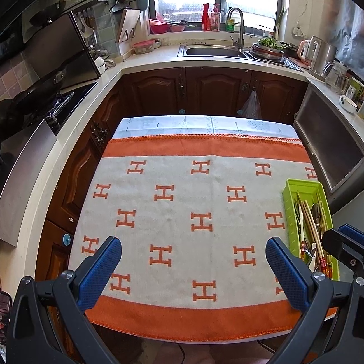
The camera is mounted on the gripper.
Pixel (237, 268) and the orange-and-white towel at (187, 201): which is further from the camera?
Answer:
The orange-and-white towel at (187, 201) is the farther one.
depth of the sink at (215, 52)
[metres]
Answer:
Maybe 0.952 metres.
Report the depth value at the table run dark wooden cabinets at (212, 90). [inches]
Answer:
It's about 34.7 inches away.
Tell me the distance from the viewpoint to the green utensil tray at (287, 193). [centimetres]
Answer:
Approximately 35.3 centimetres.
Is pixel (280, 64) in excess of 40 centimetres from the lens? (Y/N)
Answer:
Y
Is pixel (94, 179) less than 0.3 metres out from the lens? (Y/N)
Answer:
N
